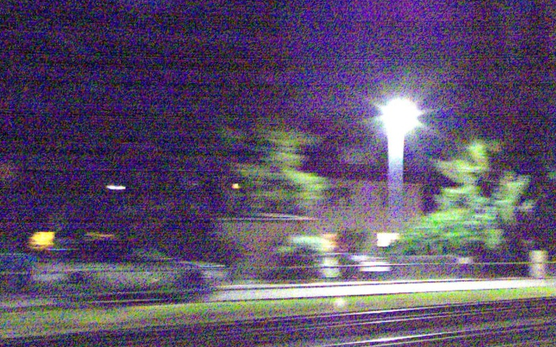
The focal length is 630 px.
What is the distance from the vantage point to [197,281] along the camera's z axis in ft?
45.1

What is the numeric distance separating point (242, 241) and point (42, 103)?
7.42m

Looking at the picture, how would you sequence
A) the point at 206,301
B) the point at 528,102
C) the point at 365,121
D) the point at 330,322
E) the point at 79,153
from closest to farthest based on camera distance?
the point at 330,322 → the point at 206,301 → the point at 79,153 → the point at 528,102 → the point at 365,121

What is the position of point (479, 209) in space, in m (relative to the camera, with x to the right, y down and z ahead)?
(8.55, 1.42, 25.98)

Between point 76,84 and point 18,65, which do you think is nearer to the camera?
point 76,84

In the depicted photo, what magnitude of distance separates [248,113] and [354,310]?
354 inches

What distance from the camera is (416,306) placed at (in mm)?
14059

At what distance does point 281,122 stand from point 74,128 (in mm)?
6304

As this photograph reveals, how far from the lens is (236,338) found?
35.3 ft

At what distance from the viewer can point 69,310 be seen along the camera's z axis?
43.3 ft

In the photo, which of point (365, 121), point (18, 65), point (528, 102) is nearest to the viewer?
point (18, 65)

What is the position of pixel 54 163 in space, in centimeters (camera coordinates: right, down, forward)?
(-620, -23, 1900)

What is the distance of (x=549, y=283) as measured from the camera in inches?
702

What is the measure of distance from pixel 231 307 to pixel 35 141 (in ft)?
30.9

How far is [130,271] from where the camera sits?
49.5 feet

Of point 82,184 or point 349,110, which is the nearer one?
point 82,184

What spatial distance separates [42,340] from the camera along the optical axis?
11105 mm

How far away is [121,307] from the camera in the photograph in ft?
44.0

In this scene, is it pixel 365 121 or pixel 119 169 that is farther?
pixel 365 121

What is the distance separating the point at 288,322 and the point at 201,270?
16.7 ft

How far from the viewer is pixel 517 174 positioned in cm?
2531

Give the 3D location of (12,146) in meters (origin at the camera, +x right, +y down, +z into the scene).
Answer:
(-7.11, -0.65, 18.59)

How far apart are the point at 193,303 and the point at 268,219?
9.05 m
